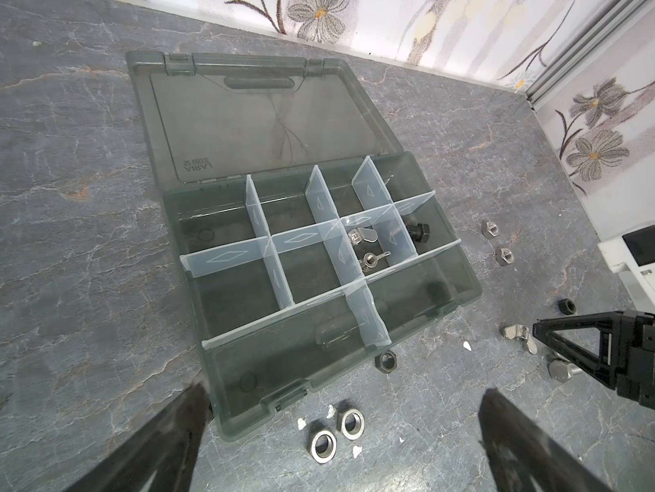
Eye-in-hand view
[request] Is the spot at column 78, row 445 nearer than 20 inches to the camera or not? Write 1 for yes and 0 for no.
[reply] 1
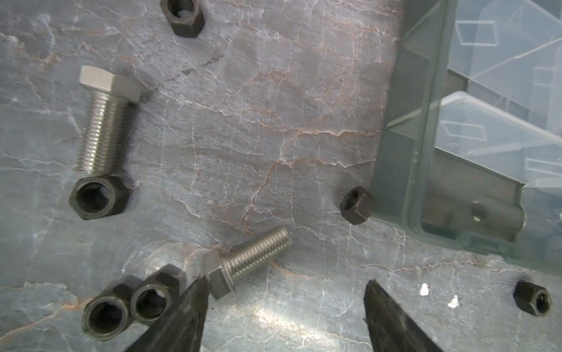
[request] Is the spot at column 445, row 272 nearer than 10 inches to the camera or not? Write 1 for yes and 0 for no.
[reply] 1
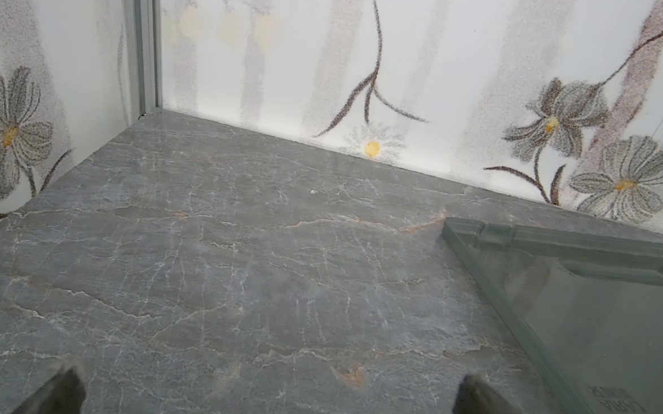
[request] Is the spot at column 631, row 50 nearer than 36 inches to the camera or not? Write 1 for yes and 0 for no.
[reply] 1
